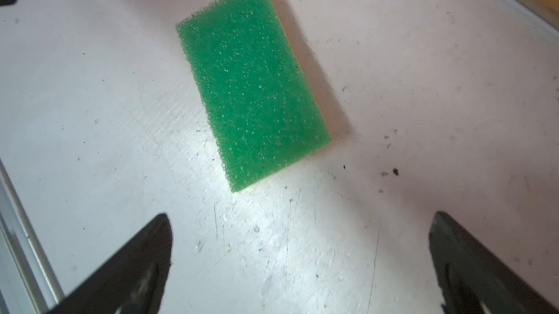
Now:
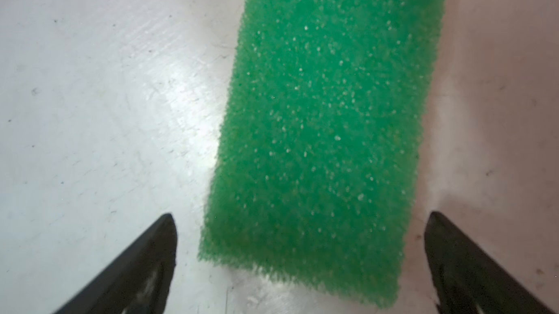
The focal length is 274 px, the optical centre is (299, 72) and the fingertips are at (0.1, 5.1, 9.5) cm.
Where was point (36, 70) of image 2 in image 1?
[95, 109]
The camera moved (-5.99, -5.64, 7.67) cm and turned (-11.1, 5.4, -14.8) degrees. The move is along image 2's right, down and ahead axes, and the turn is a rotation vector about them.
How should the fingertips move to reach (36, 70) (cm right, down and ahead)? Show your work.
Same point in image 1: (95, 109)
Lens distortion: small
Without the rotation = (95, 109) rotated by (11.1, -5.4, 14.8) degrees = (53, -5)
Shift in y = -5 - 70 = -75 px
Pixels from centre = -5 - 72 = -77 px
Depth = (focal length × move down - pixels from centre × move ahead) / shift = (274 × (-5.64) - (-77) × 7.67) / (-75) = (-1545.36 - (-590.59)) / (-75) = -954.77 / (-75) = 12.7 cm
Right of the camera = (x - centre x) × depth / focal length = (36 - 299) × 12.7 / 274 = -12.2 cm
Down from the camera = (y - centre y) × depth / focal length = (70 - 72) × 12.7 / 274 = -0.1 cm
From the fingertips = (right, down, depth) - fingertips = (-12.2, -0.1, 12.7) - (0.1, 5.1, 9.5) = (-12.3, -5.2, 3.2) cm
Between the fingers? no
